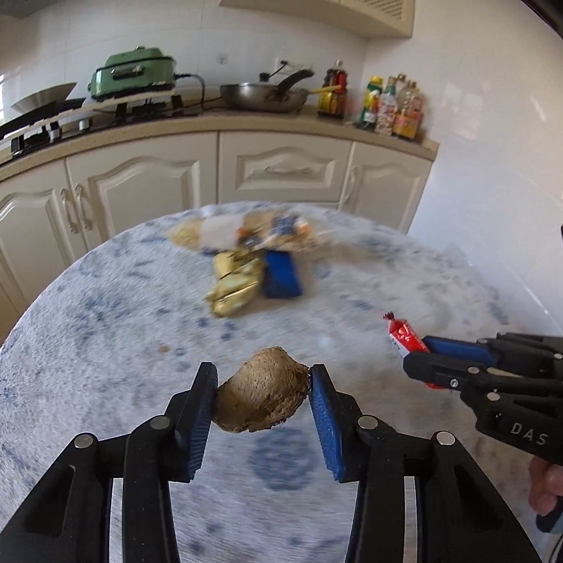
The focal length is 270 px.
> Do you know how wide the blue packet is?
~3.0 cm.
> Out of the round blue-white table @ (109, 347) and the blue packet, which one is the farther away?
The blue packet.
> Depth reading at the yellow wrapper @ (237, 290)?
~20.6 cm.
> Between the pan and the red wrapper @ (401, 336), which is nearer the lens?
The red wrapper.
